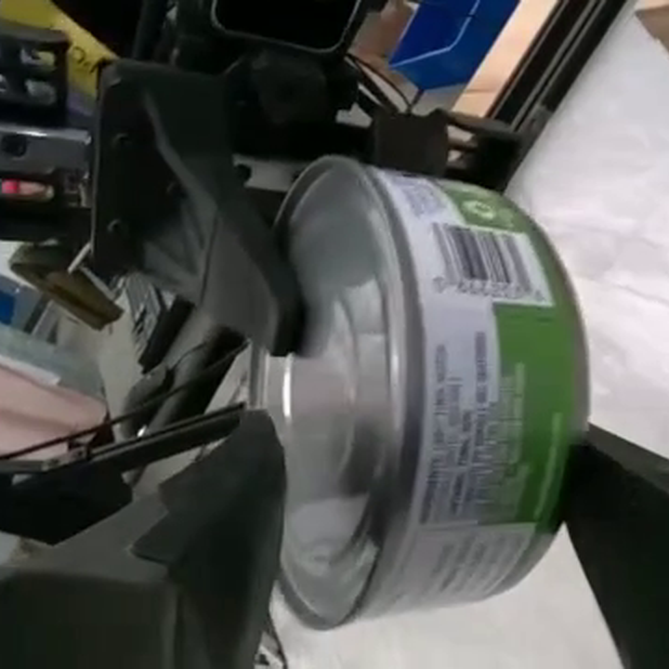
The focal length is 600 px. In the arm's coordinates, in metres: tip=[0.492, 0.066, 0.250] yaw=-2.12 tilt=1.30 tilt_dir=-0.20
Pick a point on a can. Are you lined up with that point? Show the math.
Can: pixel (426, 396)
Going straight down, the gripper lands at: (429, 435)
Offset right in the picture ≈ 0.017 m
Offset up in the picture ≈ -0.011 m, ignoring height (the point only appears above the landing spot because of the viewpoint)
Picture right, in the arm's axes = (cos(yaw), sin(yaw)) = (cos(-2.12), sin(-2.12)) = (-0.522, -0.853)
Picture up, in the arm's axes = (-sin(yaw), cos(yaw)) = (0.853, -0.522)
Move = offset right * picture right + offset up * picture up = 0.017 * (-0.522, -0.853) + (-0.011) * (0.853, -0.522) = (-0.018, -0.009) m
Target = tip + move = (0.492, 0.066) + (-0.018, -0.009) = (0.474, 0.057) m
Length of the move = sqrt((-0.018)^2 + (-0.009)^2) = 0.02012 m
Lined up (within 0.02 m)? 0.02012 >= 0.02, so no
